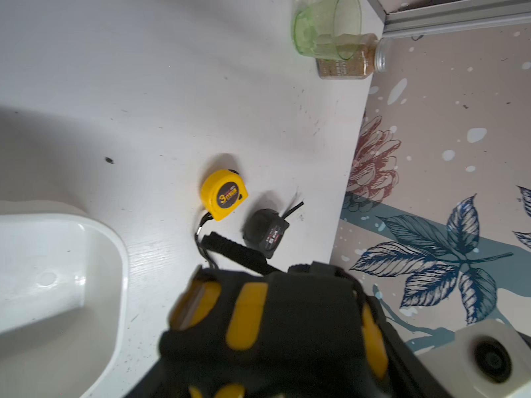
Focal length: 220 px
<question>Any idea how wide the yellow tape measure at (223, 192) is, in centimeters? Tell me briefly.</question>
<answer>Best guess: 5.6 cm.</answer>
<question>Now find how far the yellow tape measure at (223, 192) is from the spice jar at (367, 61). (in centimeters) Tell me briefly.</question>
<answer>Roughly 27.9 cm.</answer>
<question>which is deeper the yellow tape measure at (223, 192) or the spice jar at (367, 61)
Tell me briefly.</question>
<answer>The spice jar is farther.</answer>
